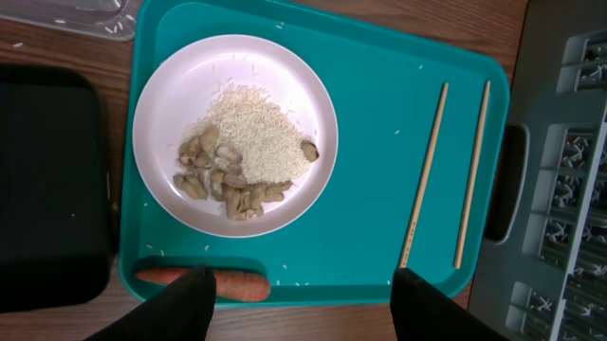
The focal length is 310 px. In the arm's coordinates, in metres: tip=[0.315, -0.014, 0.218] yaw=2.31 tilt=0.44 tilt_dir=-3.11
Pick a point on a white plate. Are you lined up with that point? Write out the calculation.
White plate: pixel (241, 60)
Where the gripper would land: (240, 180)
Gap right in the image ≈ 0.003 m
Gap up in the image ≈ 0.111 m
Image right, in the arm's axes = (cos(yaw), sin(yaw)) = (cos(2.31), sin(2.31)) = (-0.674, 0.739)
Image up, in the arm's axes = (-sin(yaw), cos(yaw)) = (-0.739, -0.674)
Move = gap right · image right + gap up · image up = 0.003 · (-0.674, 0.739) + 0.111 · (-0.739, -0.674) = (-0.084, -0.073) m
New position = tip + move = (0.315, -0.014) + (-0.084, -0.073) = (0.231, -0.087) m
Distance to move = √((-0.084)² + (-0.073)²) = 0.111 m
Lined up (within 0.02 m)? 0.111 ≥ 0.02, so no
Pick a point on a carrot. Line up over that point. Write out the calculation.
Carrot: pixel (245, 287)
Where the gripper would land: (240, 180)
Gap right in the image ≈ 0.004 m
Gap up in the image ≈ -0.109 m
Image right, in the arm's axes = (cos(yaw), sin(yaw)) = (cos(2.31), sin(2.31)) = (-0.674, 0.739)
Image up, in the arm's axes = (-sin(yaw), cos(yaw)) = (-0.739, -0.674)
Move = gap right · image right + gap up · image up = 0.004 · (-0.674, 0.739) + (-0.109) · (-0.739, -0.674) = (0.078, 0.076) m
New position = tip + move = (0.315, -0.014) + (0.078, 0.076) = (0.393, 0.062) m
Distance to move = √(0.078² + 0.076²) = 0.109 m
Lined up before the move (within 0.02 m)? 0.109 ≥ 0.02, so no
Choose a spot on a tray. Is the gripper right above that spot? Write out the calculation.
Tray: pixel (327, 259)
Where the gripper would land: (240, 180)
Gap right in the image ≈ 0.098 m
Gap up in the image ≈ -0.097 m
Image right, in the arm's axes = (cos(yaw), sin(yaw)) = (cos(2.31), sin(2.31)) = (-0.674, 0.739)
Image up, in the arm's axes = (-sin(yaw), cos(yaw)) = (-0.739, -0.674)
Move = gap right · image right + gap up · image up = 0.098 · (-0.674, 0.739) + (-0.097) · (-0.739, -0.674) = (0.006, 0.138) m
New position = tip + move = (0.315, -0.014) + (0.006, 0.138) = (0.321, 0.124) m
Distance to move = √(0.006² + 0.138²) = 0.138 m
Lined up (within 0.02 m)? 0.138 ≥ 0.02, so no
